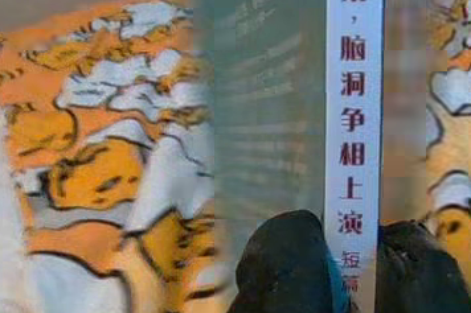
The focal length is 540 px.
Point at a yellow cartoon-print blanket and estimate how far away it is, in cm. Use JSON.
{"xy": [101, 89], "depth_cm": 75.7}
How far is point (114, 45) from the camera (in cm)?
92.1
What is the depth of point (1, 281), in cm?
45.9
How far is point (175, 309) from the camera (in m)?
0.368
